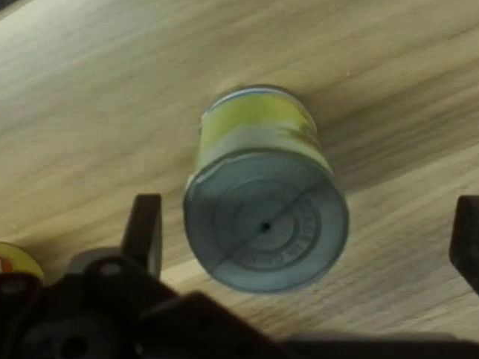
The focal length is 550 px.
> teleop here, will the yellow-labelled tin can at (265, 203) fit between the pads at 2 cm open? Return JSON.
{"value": false}
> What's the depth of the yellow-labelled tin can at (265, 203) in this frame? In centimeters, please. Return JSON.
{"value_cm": 14.7}
